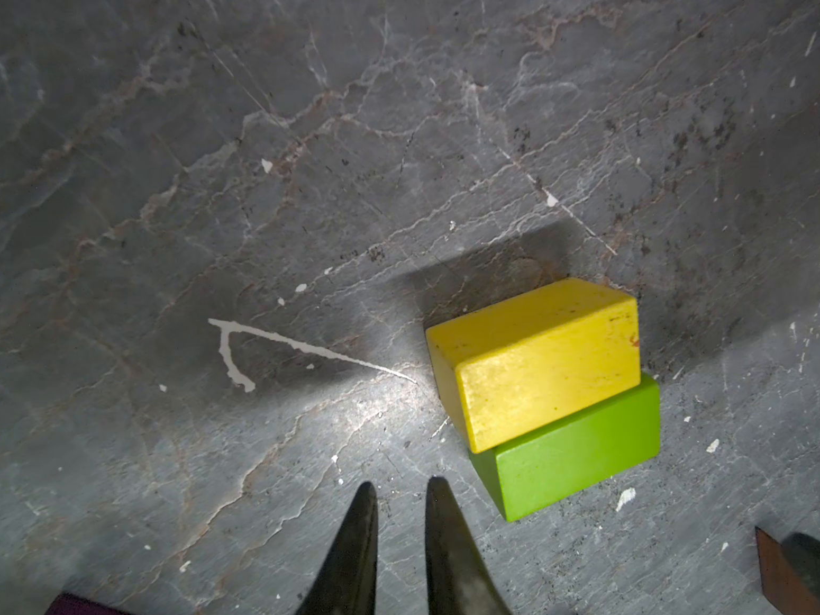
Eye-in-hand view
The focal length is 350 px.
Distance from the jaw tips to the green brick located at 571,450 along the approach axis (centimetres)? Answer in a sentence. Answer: Looking down the gripper's axis, the fingertips are behind the green brick located at 571,450 by 1.8 centimetres.
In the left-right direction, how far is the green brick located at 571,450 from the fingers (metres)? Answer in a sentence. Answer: The lateral shift required before the jaws line up with the green brick located at 571,450 is 0.053 metres to the right.
